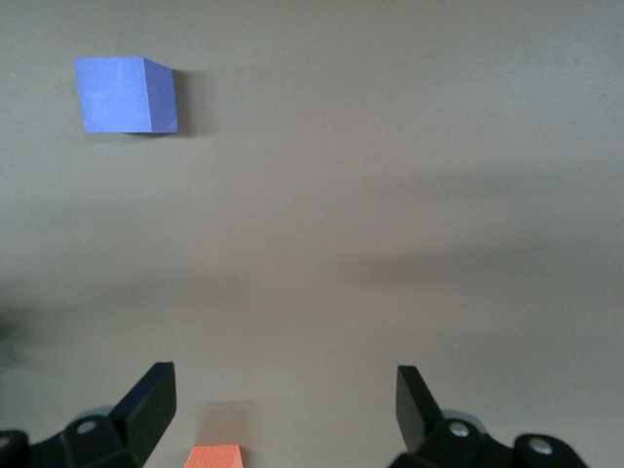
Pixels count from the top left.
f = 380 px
### Which lateral direction increases the gripper's distance from the blue block at [127, 93]?
[A] right
[B] left
[A] right

### If the gripper's fingertips can go 17 centimetres, is the orange block at [226, 453] too far away to reach in a straight line?
[A] No
[B] Yes
[B] Yes

### Image question: is the blue block at [127, 93] up or down from the orange block at [226, 453]?
[A] up
[B] down
[A] up

### If the blue block at [127, 93] were pushed to the orange block at [226, 453], would it move closer to the viewer or farther from the viewer?
[A] closer
[B] farther
[B] farther

